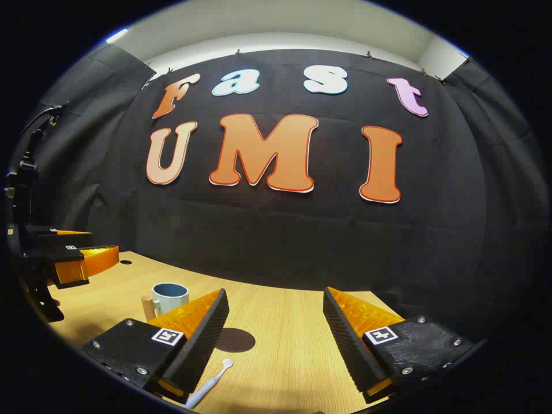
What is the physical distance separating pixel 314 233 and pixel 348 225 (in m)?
0.117

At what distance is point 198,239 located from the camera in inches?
24.77

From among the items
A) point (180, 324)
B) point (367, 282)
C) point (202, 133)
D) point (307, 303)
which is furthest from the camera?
point (202, 133)

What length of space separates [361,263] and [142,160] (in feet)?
3.400

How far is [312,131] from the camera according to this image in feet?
1.893

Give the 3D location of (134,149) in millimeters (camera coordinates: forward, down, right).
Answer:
(671, -329, -700)

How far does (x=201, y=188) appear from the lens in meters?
0.626

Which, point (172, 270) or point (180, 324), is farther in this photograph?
point (172, 270)

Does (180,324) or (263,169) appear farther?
(263,169)

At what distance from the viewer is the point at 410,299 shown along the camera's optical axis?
52.4 cm

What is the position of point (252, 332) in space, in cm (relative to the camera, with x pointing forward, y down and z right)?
(31.7, 31.5, -5.1)

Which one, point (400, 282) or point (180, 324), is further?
point (400, 282)

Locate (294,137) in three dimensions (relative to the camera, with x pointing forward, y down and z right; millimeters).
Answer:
(583, -269, 62)

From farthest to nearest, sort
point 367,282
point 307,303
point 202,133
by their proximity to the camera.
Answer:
point 202,133 → point 367,282 → point 307,303

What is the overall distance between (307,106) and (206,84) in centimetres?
51.9

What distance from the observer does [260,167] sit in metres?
0.594

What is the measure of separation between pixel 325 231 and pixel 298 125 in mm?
422

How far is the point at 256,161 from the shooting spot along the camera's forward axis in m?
0.595

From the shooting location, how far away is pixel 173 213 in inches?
25.25

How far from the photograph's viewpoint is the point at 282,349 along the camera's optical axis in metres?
0.260

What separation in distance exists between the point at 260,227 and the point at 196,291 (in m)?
0.315

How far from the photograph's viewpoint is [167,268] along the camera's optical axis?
0.600 meters

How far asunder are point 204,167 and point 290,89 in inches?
19.16
